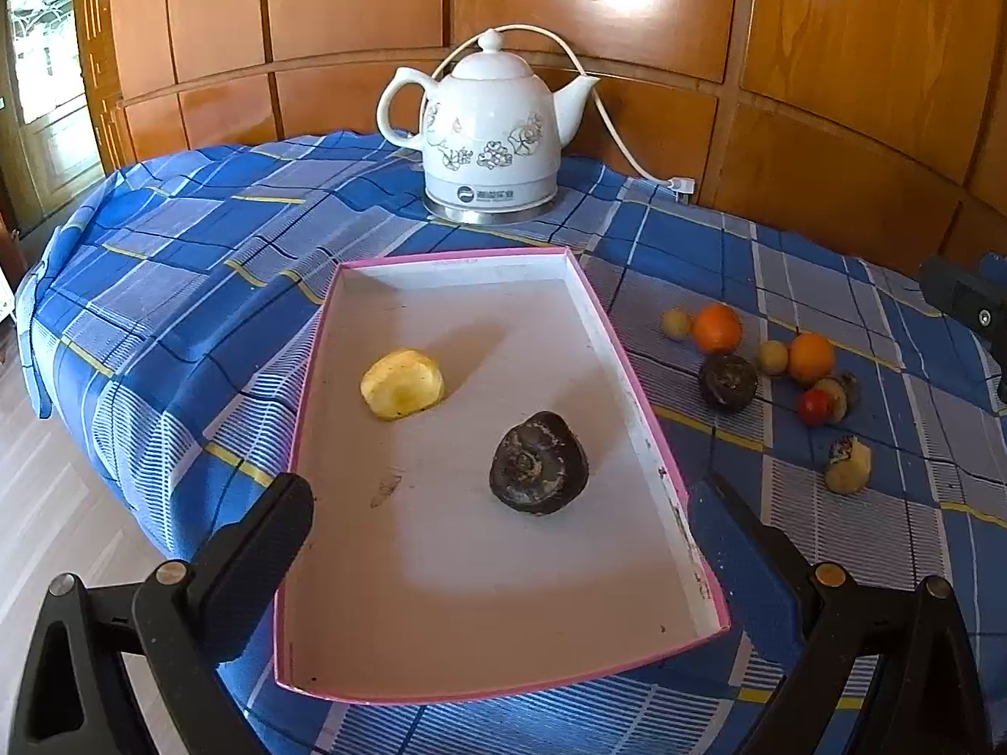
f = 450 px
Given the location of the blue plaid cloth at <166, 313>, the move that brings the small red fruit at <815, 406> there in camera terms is 534 millimetres left, 72 millimetres up and 84 millimetres forward.
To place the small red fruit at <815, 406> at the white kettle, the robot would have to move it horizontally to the left in the image.
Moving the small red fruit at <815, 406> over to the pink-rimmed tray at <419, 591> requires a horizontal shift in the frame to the left.
